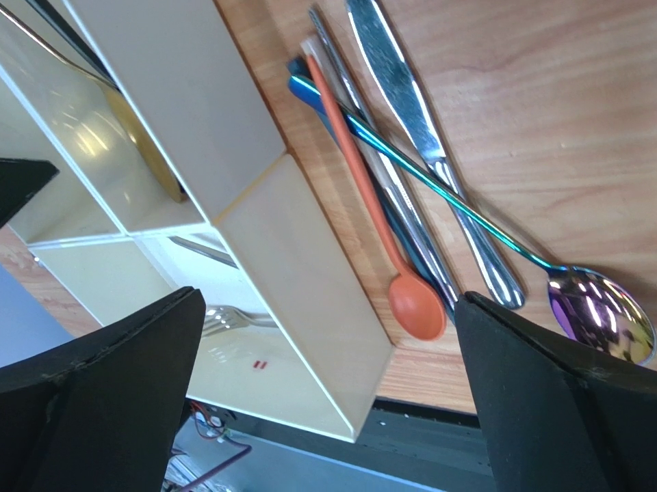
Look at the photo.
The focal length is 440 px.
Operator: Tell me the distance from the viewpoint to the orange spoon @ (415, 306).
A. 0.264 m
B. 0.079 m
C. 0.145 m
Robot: A
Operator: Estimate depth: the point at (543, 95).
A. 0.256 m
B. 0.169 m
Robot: B
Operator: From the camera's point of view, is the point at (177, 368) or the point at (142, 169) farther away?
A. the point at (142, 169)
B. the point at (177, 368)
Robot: A
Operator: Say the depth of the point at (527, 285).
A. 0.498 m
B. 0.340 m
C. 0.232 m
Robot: C
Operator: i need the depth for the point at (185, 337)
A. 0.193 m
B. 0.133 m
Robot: B
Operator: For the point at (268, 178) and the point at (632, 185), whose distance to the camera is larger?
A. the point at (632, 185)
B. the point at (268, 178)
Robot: B
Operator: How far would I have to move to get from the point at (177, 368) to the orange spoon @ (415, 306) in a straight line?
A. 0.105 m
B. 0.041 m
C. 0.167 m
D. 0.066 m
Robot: C
